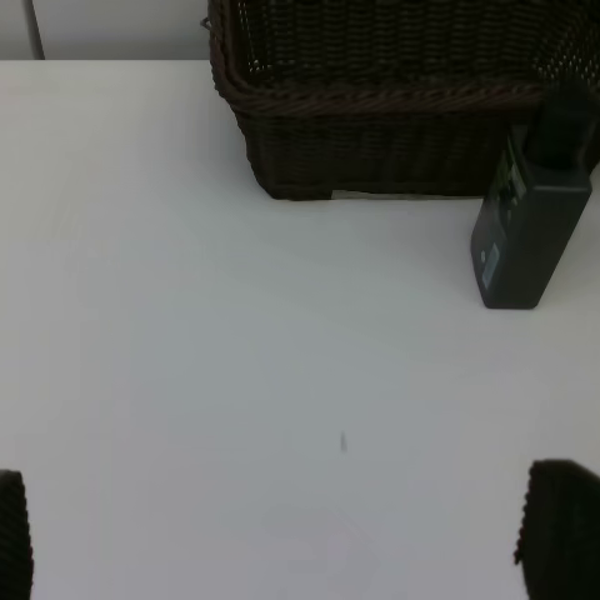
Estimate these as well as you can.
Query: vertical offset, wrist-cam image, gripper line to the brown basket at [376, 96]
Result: up: 1.2 centimetres
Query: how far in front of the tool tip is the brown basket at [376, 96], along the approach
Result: around 36.6 centimetres
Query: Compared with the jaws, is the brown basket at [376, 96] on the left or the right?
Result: right
